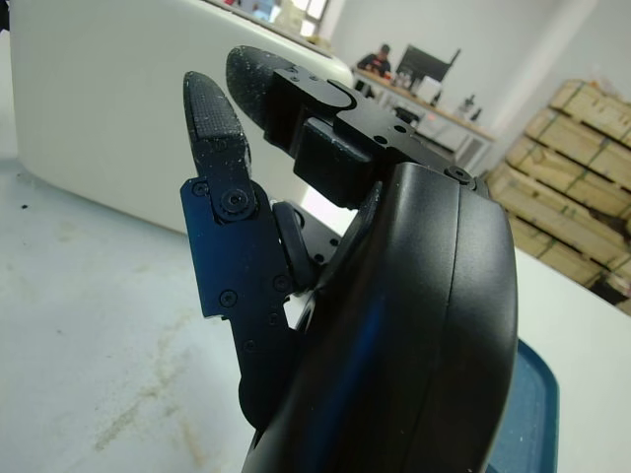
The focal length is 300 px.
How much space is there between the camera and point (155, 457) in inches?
3.70

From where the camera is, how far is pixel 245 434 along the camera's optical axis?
10.9 centimetres

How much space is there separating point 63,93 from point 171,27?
0.060m

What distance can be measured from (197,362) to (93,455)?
4.2 cm

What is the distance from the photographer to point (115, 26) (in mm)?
116

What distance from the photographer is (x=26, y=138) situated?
141mm

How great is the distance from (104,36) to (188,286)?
0.373 ft

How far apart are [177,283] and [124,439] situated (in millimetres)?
69

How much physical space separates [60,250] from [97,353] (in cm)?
5.8

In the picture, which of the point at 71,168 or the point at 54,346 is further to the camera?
the point at 71,168

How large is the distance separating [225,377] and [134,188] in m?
0.108

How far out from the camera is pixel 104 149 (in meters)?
0.146

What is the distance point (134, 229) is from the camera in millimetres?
165

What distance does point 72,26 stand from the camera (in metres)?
0.115

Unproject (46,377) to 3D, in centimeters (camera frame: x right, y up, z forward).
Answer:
(-8.8, -5.0, 9.8)

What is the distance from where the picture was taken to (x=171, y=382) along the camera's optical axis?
0.112 metres

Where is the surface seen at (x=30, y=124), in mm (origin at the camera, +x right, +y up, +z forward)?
(-130, 51, 137)

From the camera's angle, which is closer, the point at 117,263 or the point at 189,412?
the point at 189,412

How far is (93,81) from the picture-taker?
5.04 inches

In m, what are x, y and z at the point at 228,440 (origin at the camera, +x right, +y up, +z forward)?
(-0.028, -0.075, 0.106)
